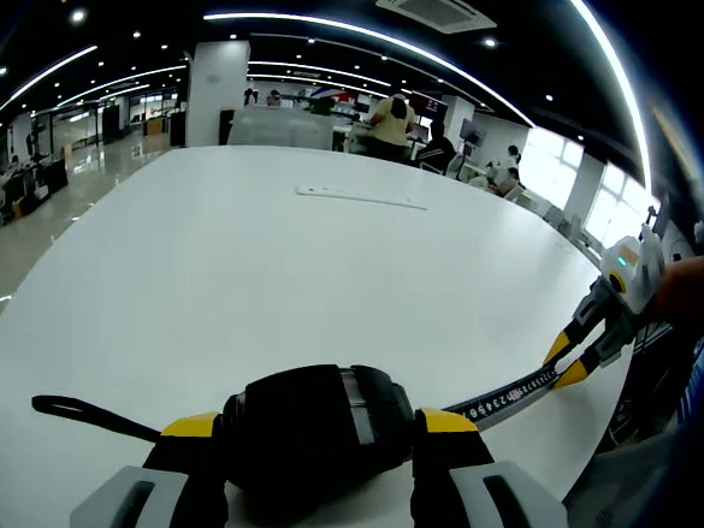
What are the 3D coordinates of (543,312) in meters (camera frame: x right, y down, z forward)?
(0.327, 0.070, 0.339)

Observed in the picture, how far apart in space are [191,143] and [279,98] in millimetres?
2495

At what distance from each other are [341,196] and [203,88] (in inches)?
222.15

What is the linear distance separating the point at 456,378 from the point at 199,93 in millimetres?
6013

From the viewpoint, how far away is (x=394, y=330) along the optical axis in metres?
0.231

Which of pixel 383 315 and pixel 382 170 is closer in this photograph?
pixel 383 315

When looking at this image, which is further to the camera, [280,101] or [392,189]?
[280,101]

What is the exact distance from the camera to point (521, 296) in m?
0.359

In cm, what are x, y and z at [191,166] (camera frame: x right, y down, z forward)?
(-42.9, -28.3, 56.8)

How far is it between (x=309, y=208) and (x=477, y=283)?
0.972 ft

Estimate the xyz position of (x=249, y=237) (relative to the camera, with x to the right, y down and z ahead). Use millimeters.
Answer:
(-131, -36, 311)

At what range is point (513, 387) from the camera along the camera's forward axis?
0.188 metres

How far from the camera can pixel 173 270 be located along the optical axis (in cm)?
22.8

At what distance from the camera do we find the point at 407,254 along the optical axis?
1.199ft

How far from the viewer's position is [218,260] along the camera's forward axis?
0.259 m

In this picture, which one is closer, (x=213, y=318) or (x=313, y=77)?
(x=213, y=318)

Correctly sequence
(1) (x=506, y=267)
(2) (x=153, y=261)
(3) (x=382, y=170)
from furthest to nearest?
(3) (x=382, y=170) → (1) (x=506, y=267) → (2) (x=153, y=261)

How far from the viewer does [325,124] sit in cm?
112.5

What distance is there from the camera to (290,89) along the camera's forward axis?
5436mm

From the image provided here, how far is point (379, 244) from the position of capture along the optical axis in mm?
371

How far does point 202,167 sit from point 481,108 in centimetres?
770.3

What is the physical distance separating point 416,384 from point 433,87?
25.229ft

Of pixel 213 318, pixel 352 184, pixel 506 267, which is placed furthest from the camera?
pixel 352 184
